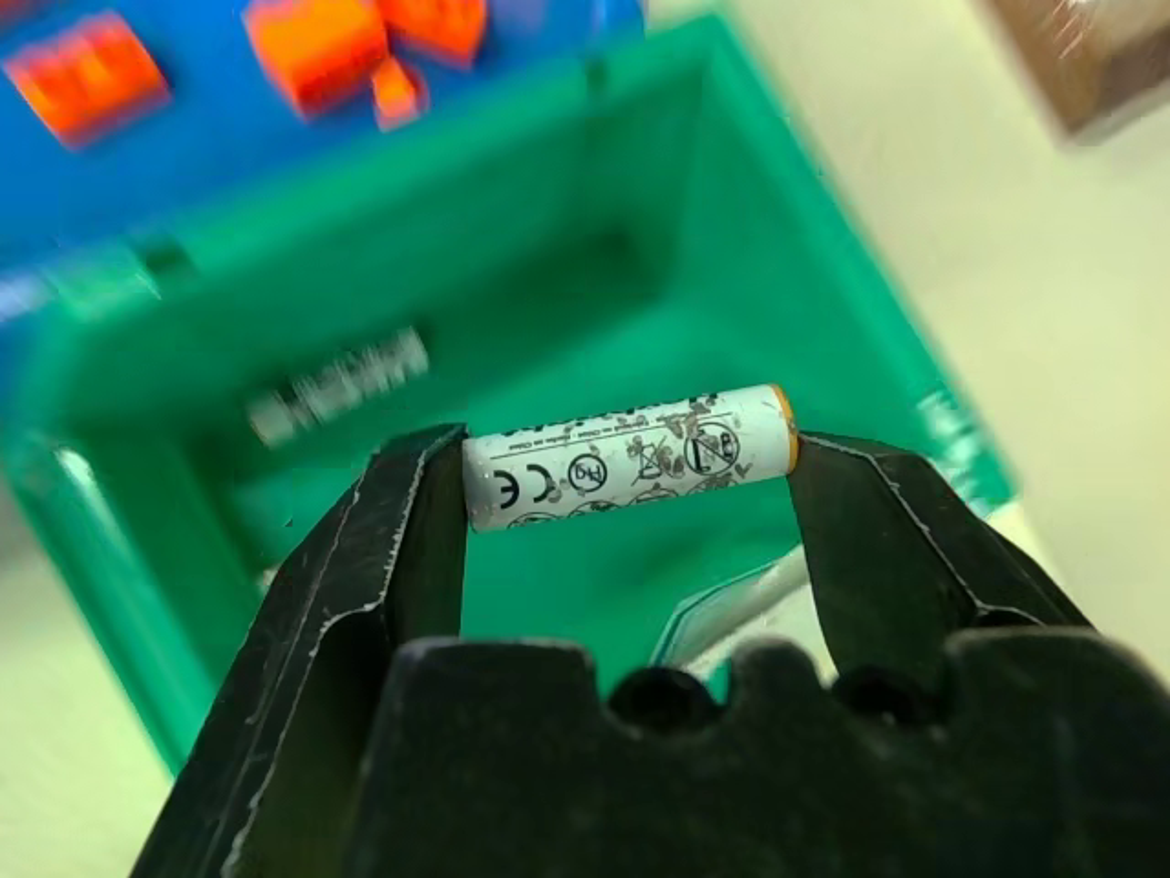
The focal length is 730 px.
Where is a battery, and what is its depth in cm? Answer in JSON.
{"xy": [611, 461], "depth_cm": 10.3}
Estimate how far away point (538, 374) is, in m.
0.203
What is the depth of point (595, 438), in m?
0.103
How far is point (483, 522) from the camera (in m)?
0.105
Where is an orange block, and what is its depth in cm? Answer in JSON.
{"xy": [95, 77], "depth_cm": 18.3}
